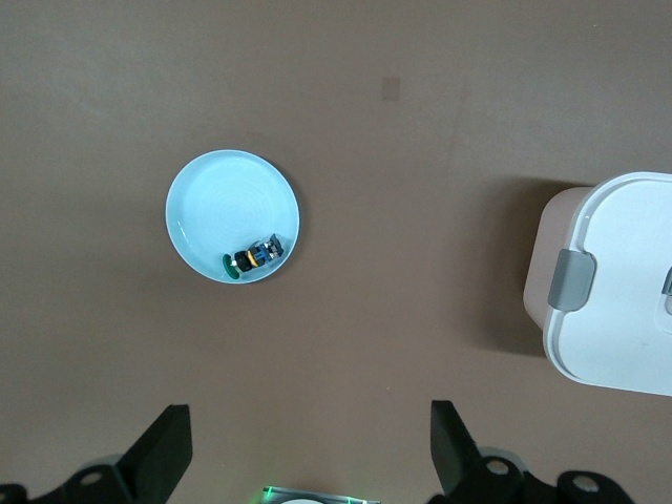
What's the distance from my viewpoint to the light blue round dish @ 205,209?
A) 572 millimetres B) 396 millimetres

A) 572 millimetres

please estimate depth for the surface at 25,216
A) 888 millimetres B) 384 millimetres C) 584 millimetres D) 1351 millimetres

C) 584 millimetres

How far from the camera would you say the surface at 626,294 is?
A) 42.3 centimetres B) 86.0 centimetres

A) 42.3 centimetres

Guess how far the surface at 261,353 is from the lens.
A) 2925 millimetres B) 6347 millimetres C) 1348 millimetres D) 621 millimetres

D) 621 millimetres

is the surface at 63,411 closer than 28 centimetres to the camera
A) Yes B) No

B) No

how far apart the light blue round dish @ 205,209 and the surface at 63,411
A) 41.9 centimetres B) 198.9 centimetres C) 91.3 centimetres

A) 41.9 centimetres

